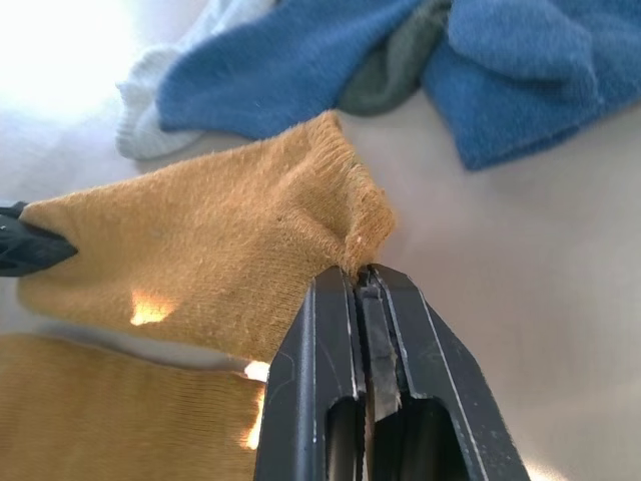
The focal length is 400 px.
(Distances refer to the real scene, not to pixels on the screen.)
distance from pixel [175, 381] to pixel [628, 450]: 13.1cm
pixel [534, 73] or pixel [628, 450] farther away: pixel [534, 73]
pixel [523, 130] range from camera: 12.5cm
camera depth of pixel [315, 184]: 11.2cm
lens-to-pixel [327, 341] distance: 6.5cm
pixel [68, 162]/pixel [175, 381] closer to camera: pixel [175, 381]
